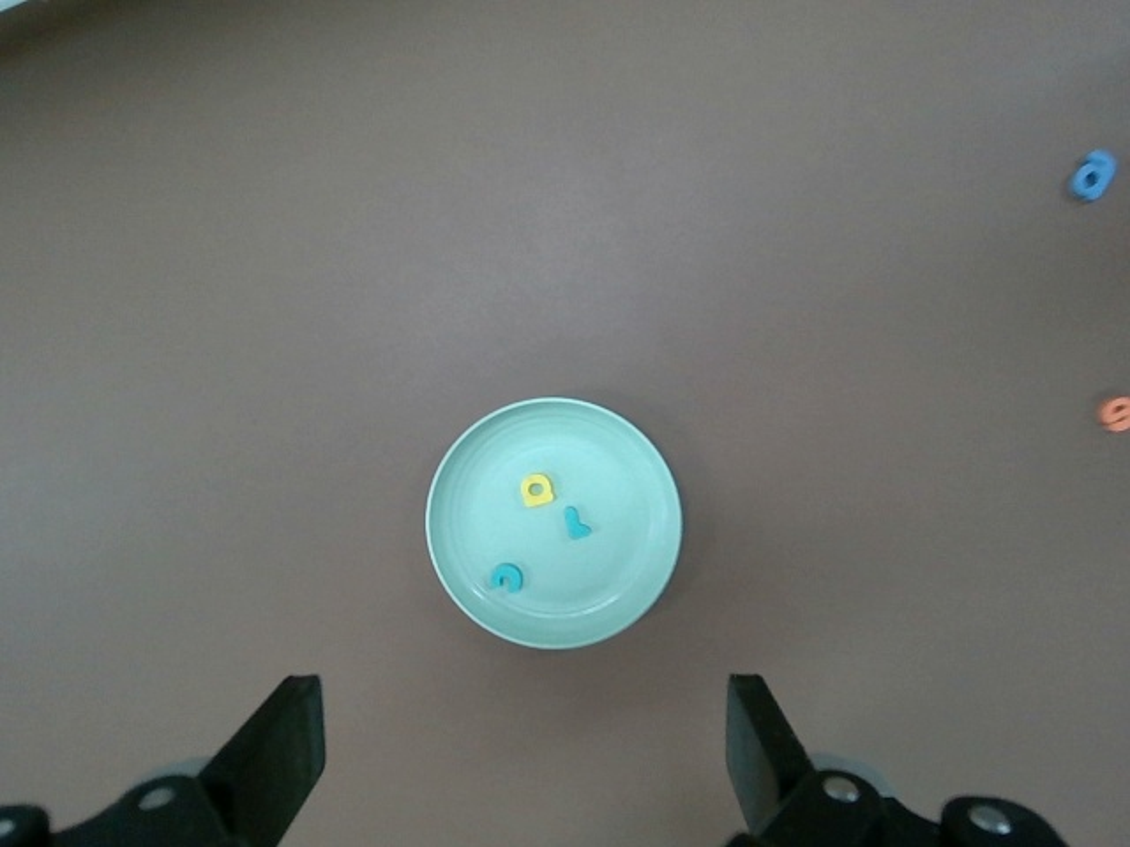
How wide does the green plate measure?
7.7 in

